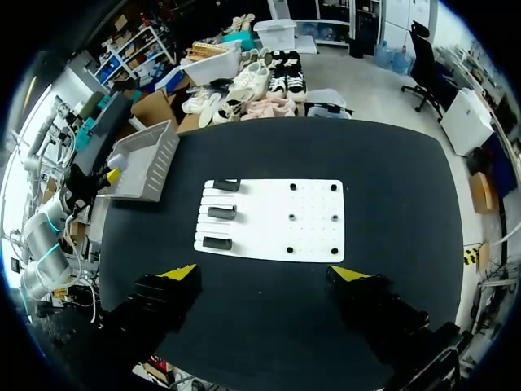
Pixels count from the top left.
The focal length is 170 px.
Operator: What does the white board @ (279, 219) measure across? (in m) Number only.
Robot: 0.158
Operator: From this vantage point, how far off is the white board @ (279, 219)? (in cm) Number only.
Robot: 32.1
